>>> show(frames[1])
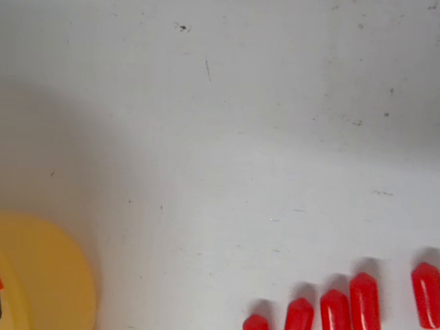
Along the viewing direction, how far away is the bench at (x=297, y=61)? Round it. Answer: Maybe 20 cm.
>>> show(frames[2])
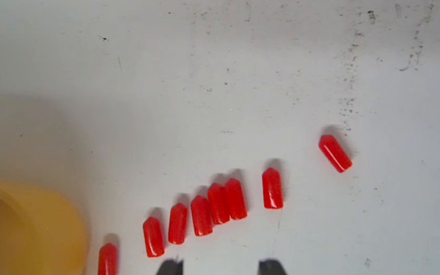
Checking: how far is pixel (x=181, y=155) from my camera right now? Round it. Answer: I'd say 26 cm.
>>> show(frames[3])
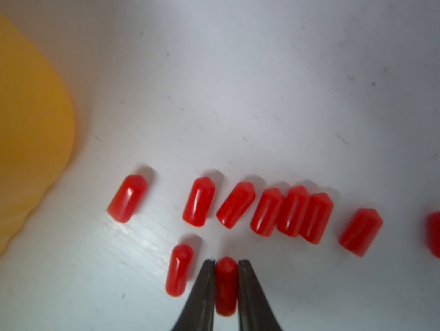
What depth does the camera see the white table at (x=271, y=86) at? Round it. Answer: Somewhere near 10 cm.
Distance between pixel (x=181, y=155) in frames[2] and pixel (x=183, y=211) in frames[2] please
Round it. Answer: Estimated: 4 cm.
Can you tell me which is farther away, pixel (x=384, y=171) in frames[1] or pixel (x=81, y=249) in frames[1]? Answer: Pixel (x=81, y=249) in frames[1] is further.
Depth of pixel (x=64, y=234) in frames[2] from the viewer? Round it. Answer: Estimated at 24 cm.
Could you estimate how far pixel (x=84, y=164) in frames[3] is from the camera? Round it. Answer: About 10 cm.
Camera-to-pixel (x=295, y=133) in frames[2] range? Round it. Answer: It's 25 cm away.
